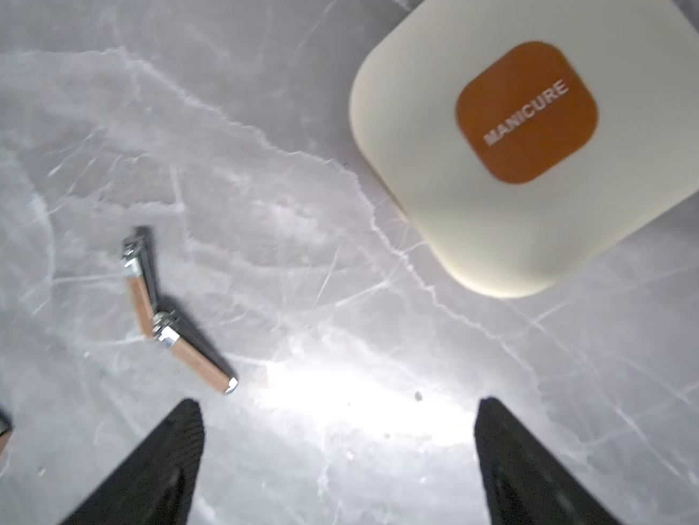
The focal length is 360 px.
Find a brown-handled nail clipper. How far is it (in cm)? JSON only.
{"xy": [164, 325], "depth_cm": 20.2}
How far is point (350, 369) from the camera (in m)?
0.182
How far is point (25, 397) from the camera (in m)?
0.240
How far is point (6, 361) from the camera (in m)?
0.242
